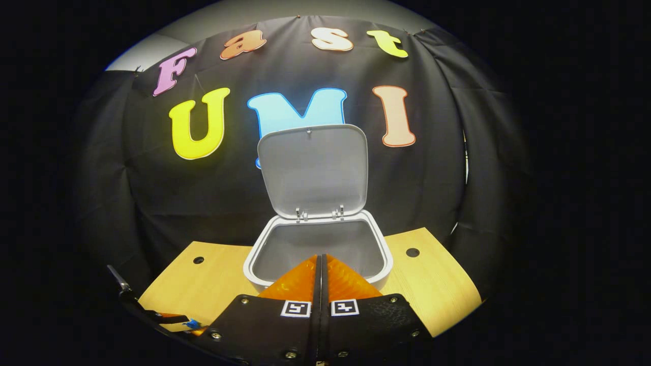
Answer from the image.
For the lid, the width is 188 millimetres.
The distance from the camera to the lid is 267 millimetres.
